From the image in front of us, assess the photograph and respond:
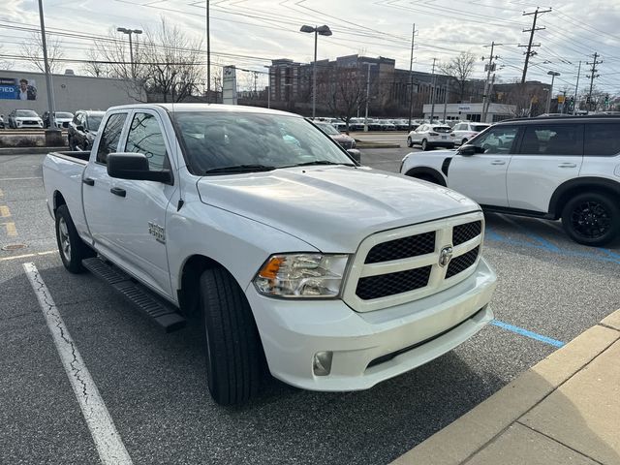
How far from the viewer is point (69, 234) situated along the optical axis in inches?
203

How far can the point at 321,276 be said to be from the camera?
2.37m

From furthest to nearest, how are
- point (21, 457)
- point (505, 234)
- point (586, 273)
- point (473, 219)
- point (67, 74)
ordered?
point (67, 74)
point (505, 234)
point (586, 273)
point (473, 219)
point (21, 457)

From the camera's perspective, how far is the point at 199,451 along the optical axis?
2.51 meters

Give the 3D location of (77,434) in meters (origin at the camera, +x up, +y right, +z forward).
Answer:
(-1.12, -1.29, 2.63)

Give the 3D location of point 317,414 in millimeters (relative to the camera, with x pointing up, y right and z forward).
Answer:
(-1093, 44, 2857)

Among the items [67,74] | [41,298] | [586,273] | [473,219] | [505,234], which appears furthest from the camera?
[67,74]

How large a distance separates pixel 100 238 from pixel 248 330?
2.44 metres

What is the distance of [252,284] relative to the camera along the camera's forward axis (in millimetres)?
2463

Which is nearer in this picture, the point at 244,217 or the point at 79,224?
the point at 244,217

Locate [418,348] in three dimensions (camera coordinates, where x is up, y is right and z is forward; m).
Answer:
(-0.65, 0.61, 2.66)

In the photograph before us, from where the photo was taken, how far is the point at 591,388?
3055 mm

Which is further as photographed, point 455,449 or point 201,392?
point 201,392

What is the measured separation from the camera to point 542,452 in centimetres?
245

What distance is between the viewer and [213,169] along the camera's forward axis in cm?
329

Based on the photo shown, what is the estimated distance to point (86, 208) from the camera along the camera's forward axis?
15.0ft

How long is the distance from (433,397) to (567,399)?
80cm

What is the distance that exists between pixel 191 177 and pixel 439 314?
1785mm

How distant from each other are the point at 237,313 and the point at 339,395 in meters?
0.94

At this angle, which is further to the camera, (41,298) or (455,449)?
(41,298)

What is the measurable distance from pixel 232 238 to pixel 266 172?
92cm

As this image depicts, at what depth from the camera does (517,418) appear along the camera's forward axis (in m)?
2.73

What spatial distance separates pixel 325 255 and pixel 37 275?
4.26m
